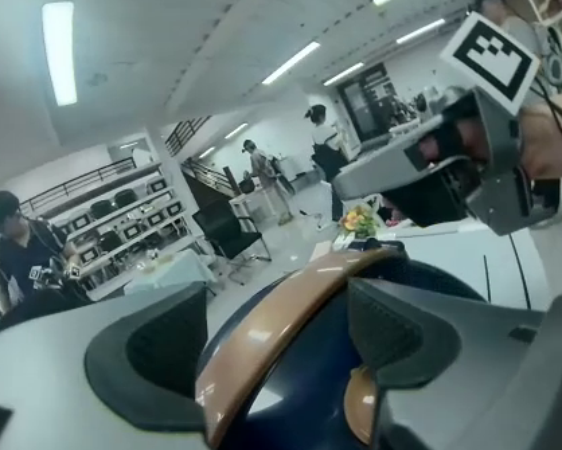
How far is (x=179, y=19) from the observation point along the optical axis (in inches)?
47.93

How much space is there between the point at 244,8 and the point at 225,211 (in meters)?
2.396

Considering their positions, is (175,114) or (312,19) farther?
(175,114)

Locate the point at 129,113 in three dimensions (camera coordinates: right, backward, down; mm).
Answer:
(-2448, -2462, -1681)

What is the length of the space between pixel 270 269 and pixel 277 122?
3.867 metres

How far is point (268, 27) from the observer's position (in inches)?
74.63

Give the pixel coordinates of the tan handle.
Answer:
[284, 320]

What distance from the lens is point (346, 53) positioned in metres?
3.610

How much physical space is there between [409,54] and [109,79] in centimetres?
632.0

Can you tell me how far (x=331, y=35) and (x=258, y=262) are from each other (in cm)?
405.9

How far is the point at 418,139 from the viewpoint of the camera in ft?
0.405

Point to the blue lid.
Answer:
(297, 439)

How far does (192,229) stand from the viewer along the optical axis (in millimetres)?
3231

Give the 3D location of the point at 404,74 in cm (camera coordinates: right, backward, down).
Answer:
(323.6, -382.1, -374.4)

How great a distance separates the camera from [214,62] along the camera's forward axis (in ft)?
7.370

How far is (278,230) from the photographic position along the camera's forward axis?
351.6cm

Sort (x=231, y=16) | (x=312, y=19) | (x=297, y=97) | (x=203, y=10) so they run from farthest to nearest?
(x=297, y=97), (x=312, y=19), (x=231, y=16), (x=203, y=10)

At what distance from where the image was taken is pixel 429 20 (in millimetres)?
2377

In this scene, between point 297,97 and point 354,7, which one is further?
point 297,97
